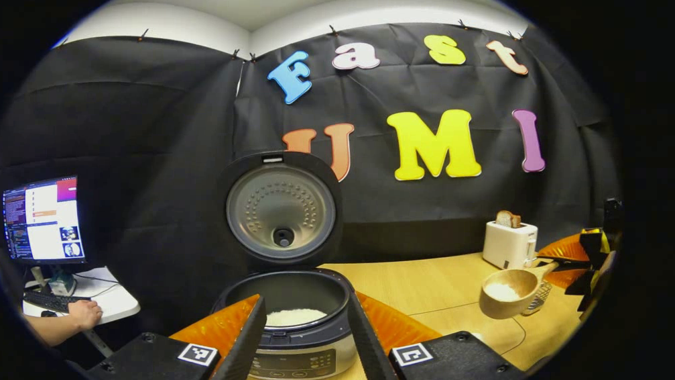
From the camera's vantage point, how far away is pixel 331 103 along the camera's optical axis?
0.814 meters

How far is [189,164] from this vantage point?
0.768 metres

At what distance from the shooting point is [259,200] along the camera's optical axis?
343mm

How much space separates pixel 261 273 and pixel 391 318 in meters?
0.312

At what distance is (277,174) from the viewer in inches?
12.68

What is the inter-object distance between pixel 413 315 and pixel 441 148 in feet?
1.902

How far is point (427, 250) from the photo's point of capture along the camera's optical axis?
0.702m

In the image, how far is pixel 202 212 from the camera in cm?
80.3

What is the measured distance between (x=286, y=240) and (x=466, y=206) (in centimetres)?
60.7

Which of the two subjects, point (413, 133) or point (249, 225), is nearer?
point (249, 225)

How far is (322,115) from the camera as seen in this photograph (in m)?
0.825

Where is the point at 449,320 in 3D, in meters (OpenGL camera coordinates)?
(0.246, -0.294, -0.317)

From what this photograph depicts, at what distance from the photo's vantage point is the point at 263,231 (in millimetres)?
363

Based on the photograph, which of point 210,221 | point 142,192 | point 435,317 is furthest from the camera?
point 210,221

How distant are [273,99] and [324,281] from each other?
94.1cm

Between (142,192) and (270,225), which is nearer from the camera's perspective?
(270,225)

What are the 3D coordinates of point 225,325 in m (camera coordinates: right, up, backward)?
(-0.058, -0.082, -0.080)

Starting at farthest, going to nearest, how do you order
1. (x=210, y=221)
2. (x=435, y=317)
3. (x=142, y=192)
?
(x=210, y=221) > (x=142, y=192) > (x=435, y=317)

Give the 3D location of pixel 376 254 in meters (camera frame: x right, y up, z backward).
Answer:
(0.150, -0.270, -0.753)

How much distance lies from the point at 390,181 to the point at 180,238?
89.2cm

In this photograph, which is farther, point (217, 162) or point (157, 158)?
point (217, 162)

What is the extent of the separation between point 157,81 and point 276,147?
693mm

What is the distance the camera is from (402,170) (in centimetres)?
71.6
